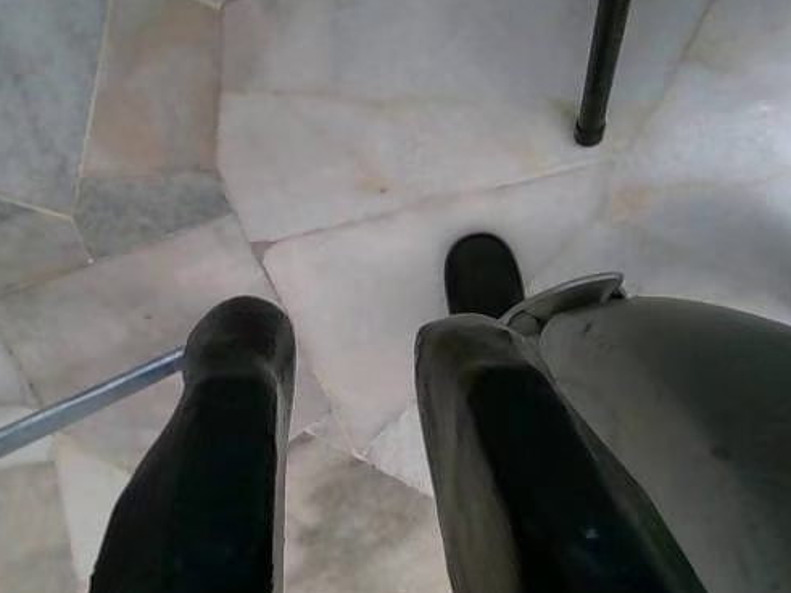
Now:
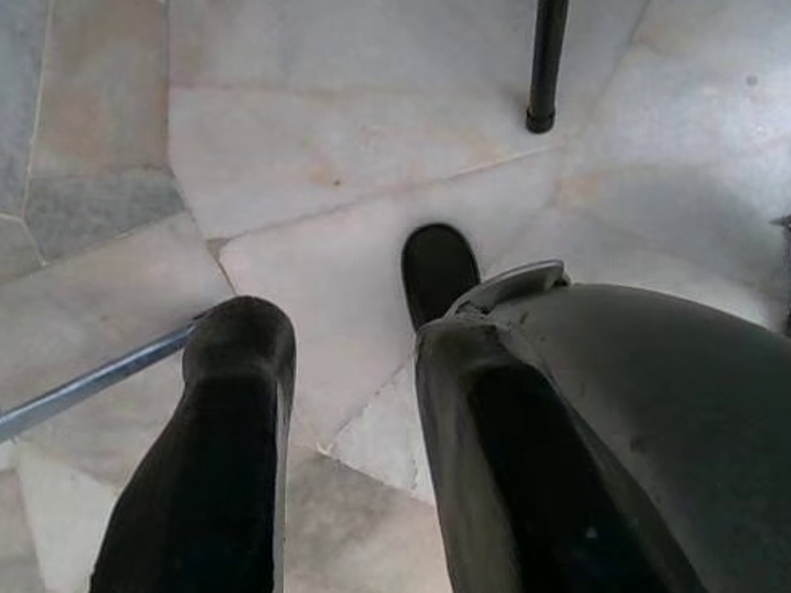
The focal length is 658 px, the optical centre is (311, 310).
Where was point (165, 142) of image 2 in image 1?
[214, 146]
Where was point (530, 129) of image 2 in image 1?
[579, 142]
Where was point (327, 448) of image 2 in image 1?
[363, 453]
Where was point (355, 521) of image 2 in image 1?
[387, 526]
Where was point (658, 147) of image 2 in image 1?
[708, 163]
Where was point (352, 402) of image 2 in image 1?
[389, 408]
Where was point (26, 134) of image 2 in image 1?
[79, 134]
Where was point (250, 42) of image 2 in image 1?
[302, 50]
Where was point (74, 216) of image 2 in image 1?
[123, 216]
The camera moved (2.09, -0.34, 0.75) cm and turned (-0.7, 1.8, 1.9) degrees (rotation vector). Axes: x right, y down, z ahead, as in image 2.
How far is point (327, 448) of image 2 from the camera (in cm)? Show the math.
Same point in image 1: (363, 453)
Lens distortion: small
Corrected for the turn = (363, 453) rotated by (0.7, -1.8, -1.9) degrees = (347, 443)
Shift in x = 347 - 327 = 20 px
Pixels from centre = 347 - 311 = 36 px
Depth = (focal length · move right - pixels from centre · move ahead) / shift = (658 · 2.09 - 36 · 0.75) / 20 = (1375.22 - 27) / 20 = 1348.22 / 20 = 67.4 cm
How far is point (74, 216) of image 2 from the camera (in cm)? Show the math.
Same point in image 1: (123, 216)
Lens distortion: small
Corrected for the turn = (123, 216) rotated by (0.7, -1.8, -1.9) degrees = (97, 214)
Shift in x = 97 - 74 = 23 px
Pixels from centre = 97 - 311 = -214 px
Depth = (focal length · move right - pixels from centre · move ahead) / shift = (658 · 2.09 - (-214) · 0.75) / 23 = (1375.22 - (-160.5)) / 23 = 1535.72 / 23 = 66.8 cm
